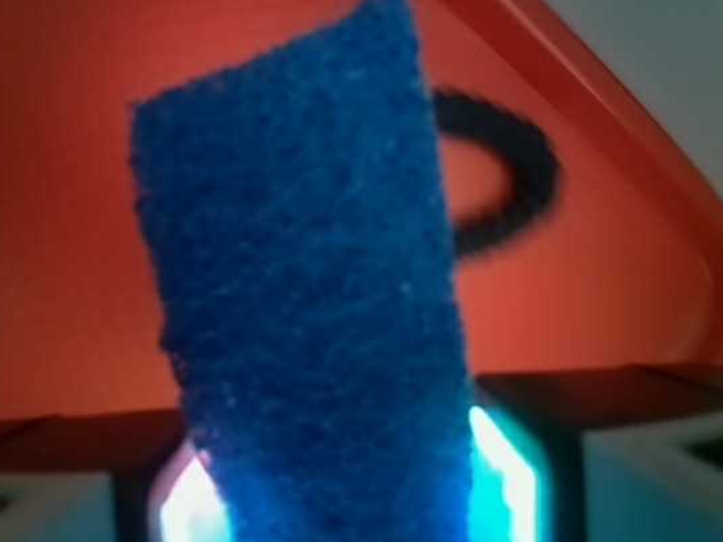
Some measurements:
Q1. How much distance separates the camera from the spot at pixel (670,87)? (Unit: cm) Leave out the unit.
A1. 16.5

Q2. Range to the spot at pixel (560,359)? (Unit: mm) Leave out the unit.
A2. 213

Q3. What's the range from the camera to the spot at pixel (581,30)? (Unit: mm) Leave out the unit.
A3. 157

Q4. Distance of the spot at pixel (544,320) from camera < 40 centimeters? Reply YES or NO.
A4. YES

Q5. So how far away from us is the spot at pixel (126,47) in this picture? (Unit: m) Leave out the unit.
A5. 0.137

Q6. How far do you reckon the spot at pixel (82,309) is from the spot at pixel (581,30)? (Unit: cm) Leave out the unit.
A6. 21.1

